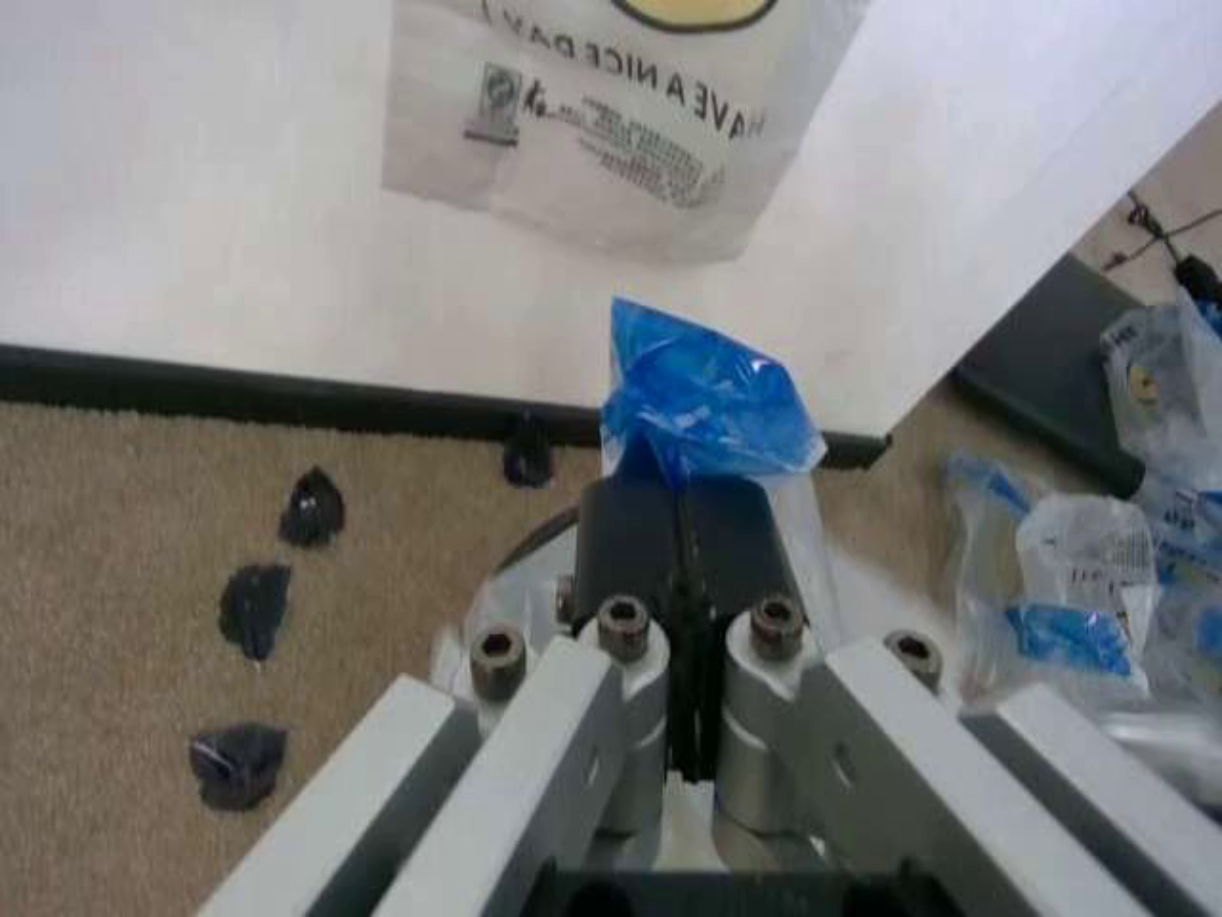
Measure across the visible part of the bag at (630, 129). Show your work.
True size ≈ 28.6 cm
Opposite edges: (386, 129), (804, 129)
Size in the image = 804 − 386 = 418 px
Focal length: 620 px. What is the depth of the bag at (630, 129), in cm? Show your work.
Distance from the camera = focal length × true size / size in the image = 620 × 28.6 / 418 = 42.4 cm
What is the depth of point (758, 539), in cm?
11.0
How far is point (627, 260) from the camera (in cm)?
50.6
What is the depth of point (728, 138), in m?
0.434
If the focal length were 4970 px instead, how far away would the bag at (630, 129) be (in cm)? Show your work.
Distance from the camera = focal length × true size / size in the image = 4970 × 28.6 / 418 = 340.1 cm
